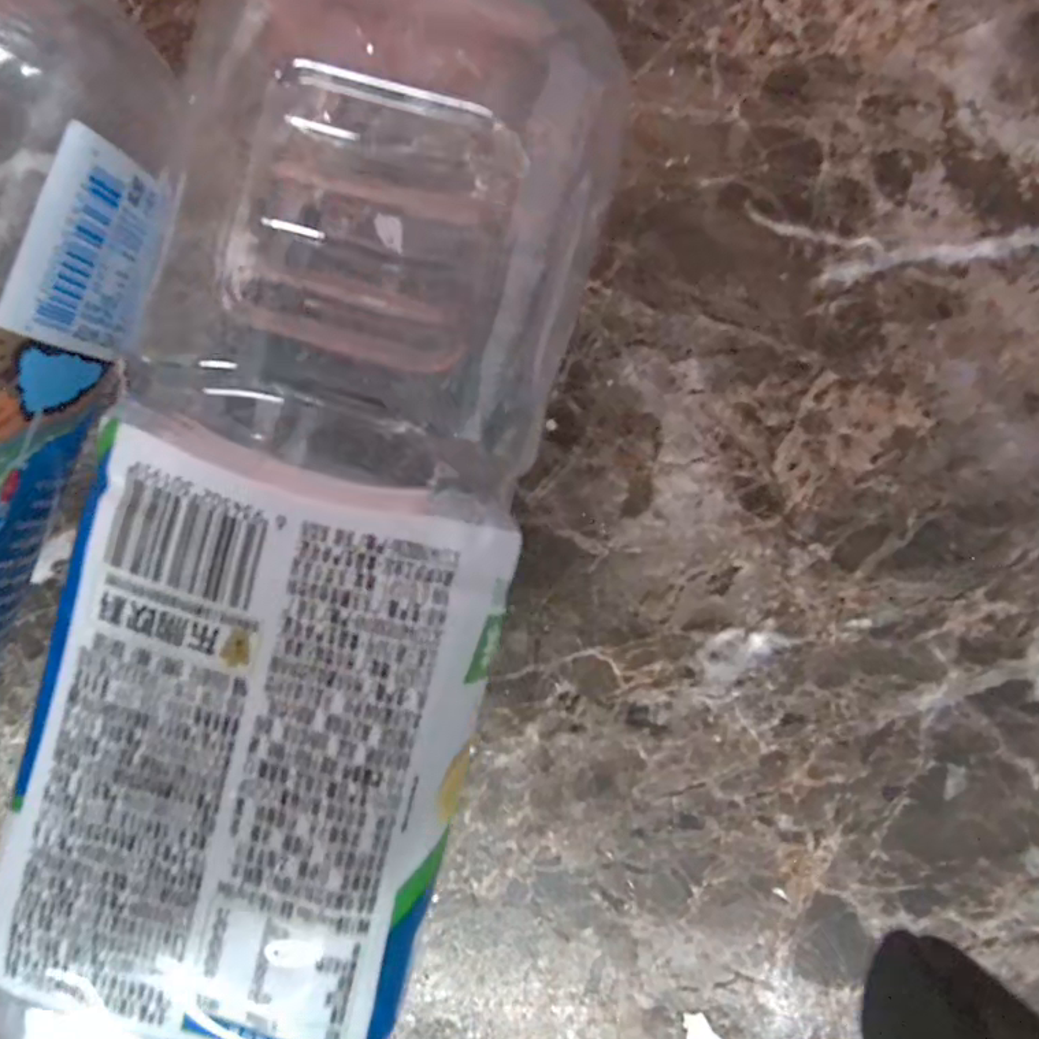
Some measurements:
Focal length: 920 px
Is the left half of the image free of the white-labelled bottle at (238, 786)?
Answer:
no
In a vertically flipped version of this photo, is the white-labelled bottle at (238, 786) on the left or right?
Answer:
left
